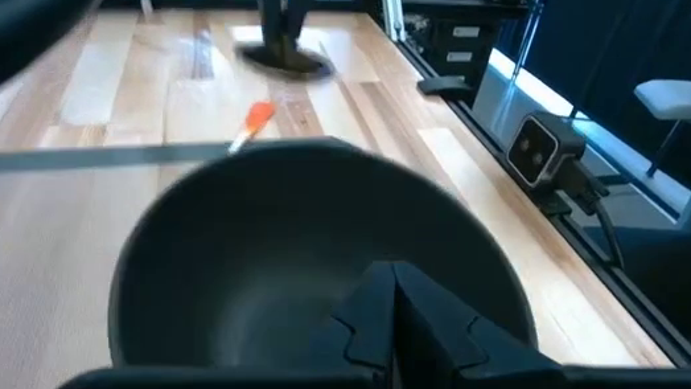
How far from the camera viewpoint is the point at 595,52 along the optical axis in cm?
200.2

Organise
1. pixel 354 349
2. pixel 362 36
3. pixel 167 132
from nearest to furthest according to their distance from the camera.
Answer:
pixel 354 349, pixel 167 132, pixel 362 36

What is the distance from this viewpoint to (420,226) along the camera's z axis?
0.647ft

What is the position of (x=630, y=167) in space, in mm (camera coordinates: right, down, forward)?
(1262, -120, 1856)

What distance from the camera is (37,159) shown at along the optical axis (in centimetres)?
32.2

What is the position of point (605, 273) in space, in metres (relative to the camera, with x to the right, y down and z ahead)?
(0.177, 0.053, 0.284)

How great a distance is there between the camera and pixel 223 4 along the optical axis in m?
0.61

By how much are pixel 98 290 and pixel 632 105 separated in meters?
2.20

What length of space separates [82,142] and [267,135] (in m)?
0.14

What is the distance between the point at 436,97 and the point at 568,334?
0.957ft

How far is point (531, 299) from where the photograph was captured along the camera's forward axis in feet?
0.86

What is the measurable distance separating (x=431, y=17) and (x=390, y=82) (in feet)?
0.89

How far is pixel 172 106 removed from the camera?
399mm

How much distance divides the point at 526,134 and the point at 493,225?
0.275ft

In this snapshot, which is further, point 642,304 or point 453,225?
point 642,304

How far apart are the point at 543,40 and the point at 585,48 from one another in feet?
0.94

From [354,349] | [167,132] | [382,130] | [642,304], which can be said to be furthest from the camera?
[382,130]

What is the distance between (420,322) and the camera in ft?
0.24

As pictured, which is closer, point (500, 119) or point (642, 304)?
point (642, 304)

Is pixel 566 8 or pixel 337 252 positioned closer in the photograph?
pixel 337 252

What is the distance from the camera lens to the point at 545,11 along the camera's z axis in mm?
2247

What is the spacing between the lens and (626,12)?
1.82 meters

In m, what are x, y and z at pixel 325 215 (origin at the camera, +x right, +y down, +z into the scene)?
(-0.009, 0.010, 0.206)
